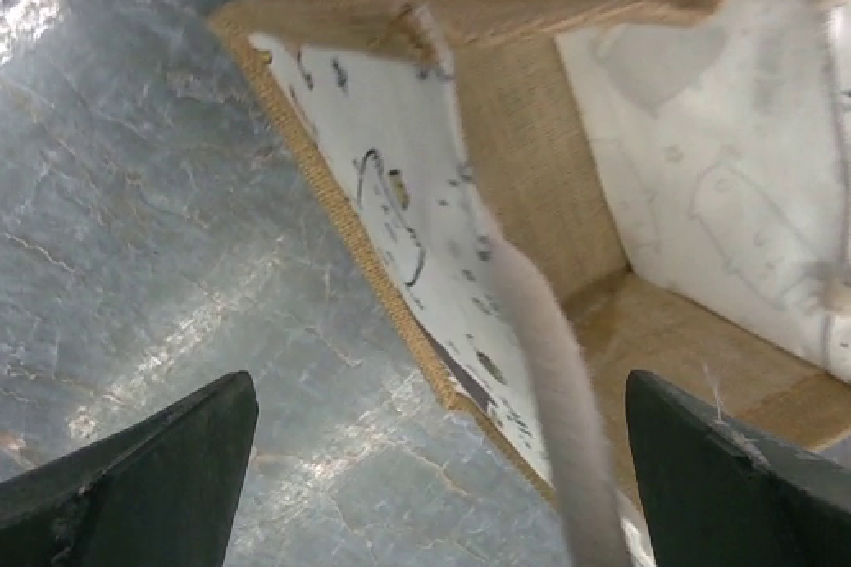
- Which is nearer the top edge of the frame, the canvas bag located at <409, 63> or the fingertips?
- The canvas bag located at <409, 63> is closer to the top edge than the fingertips.
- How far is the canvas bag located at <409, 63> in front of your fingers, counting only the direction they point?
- 2.2 cm along the approach axis.
